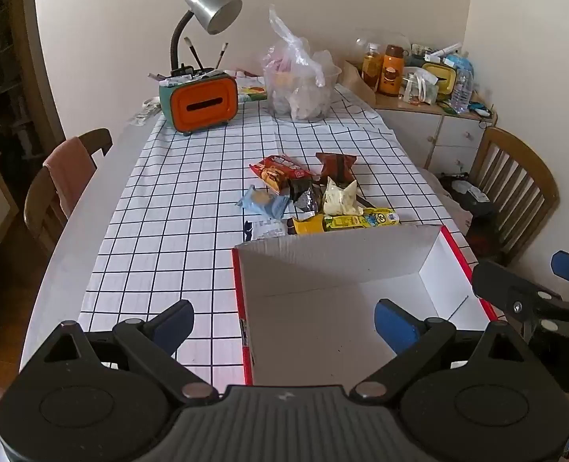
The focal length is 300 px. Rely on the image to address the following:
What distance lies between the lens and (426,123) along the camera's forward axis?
0.936 metres

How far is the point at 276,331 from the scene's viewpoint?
0.369 m

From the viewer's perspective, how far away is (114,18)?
2.503 ft

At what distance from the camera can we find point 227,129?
2.511 feet

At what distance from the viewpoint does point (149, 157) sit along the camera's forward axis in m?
0.660

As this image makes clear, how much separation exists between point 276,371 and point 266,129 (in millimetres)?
618

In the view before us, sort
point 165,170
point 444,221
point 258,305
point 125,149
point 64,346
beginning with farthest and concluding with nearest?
point 125,149 > point 165,170 > point 444,221 > point 258,305 > point 64,346

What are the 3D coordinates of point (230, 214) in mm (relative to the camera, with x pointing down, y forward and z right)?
(-29, 527, -97)

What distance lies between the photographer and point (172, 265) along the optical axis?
1.450 feet

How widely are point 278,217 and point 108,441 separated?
19.25 inches

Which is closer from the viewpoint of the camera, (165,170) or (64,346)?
(64,346)

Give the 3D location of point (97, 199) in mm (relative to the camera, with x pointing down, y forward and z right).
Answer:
(-70, 553, -408)

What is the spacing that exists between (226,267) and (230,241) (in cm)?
5.2

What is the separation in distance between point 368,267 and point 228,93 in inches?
23.08

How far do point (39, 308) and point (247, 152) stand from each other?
55.5 centimetres

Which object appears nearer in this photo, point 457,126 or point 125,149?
point 125,149

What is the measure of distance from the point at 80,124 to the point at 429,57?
5.005 ft

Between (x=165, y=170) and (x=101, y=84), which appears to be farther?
(x=101, y=84)

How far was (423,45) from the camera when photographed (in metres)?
1.007

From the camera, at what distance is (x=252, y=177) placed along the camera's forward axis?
610 millimetres

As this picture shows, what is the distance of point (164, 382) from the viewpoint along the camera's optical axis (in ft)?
0.200

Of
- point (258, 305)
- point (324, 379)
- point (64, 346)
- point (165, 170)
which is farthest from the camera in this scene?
point (165, 170)

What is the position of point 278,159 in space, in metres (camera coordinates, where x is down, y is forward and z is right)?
(-0.147, 0.603, -0.012)
